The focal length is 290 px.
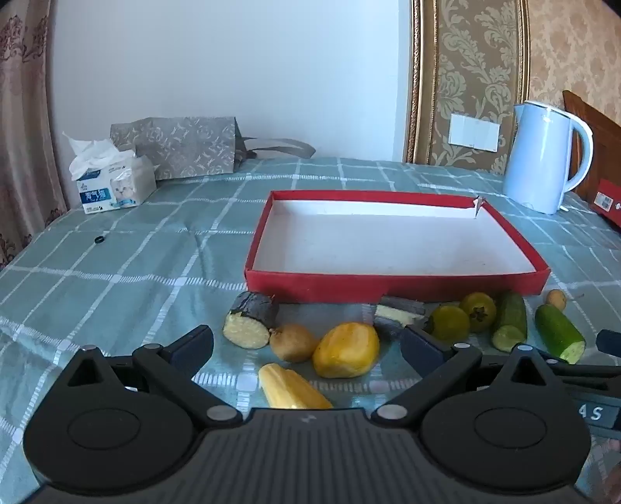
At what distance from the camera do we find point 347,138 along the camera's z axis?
2.622 ft

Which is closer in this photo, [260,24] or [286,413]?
[286,413]

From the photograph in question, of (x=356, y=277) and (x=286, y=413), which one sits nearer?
(x=286, y=413)

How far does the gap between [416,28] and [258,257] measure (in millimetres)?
716

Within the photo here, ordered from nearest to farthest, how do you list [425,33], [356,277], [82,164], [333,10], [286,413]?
[286,413], [356,277], [82,164], [425,33], [333,10]

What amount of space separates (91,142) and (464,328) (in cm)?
58.6

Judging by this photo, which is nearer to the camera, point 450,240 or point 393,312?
point 393,312

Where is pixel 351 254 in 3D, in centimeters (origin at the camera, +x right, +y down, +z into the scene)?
(4.8, -0.5, 31.5)

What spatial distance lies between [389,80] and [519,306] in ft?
2.453

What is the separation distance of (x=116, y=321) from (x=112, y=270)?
0.315ft

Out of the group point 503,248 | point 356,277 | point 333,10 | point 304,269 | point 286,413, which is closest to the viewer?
point 286,413

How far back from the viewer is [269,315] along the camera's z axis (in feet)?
0.676

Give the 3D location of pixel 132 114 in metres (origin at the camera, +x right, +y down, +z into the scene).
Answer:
(-0.569, -0.470, 0.734)

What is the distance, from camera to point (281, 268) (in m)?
0.291

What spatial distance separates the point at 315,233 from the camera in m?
0.354

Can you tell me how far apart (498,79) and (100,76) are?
4.130 ft

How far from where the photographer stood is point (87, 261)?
0.989 feet

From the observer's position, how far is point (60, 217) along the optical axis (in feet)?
1.379

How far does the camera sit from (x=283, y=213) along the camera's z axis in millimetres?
396

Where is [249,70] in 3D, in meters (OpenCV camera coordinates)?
(-0.164, -0.535, 0.689)

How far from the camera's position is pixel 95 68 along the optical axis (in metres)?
0.626

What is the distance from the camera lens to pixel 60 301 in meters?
0.235

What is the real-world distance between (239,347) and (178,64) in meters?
0.859
